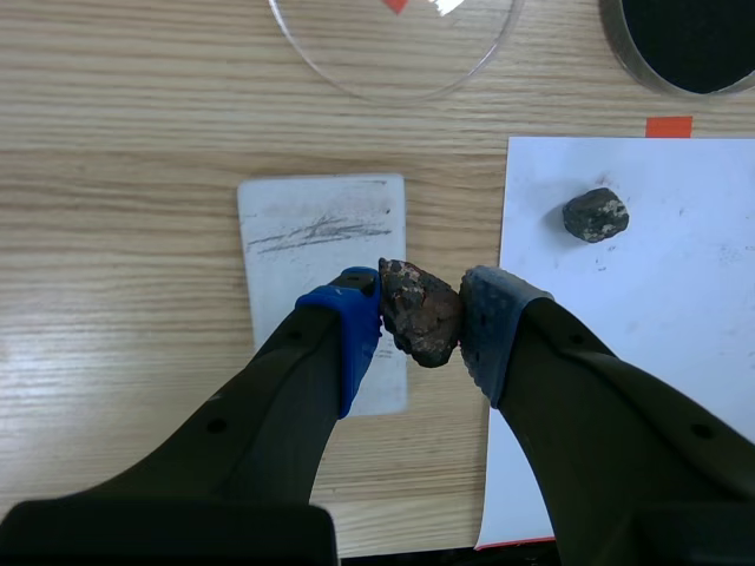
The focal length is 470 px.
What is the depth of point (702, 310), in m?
0.21
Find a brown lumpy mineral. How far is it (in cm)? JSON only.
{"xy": [421, 322], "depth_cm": 13.0}
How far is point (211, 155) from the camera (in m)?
0.17
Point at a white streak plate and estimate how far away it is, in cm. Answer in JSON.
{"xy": [321, 252], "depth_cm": 17.6}
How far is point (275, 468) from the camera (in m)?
0.08
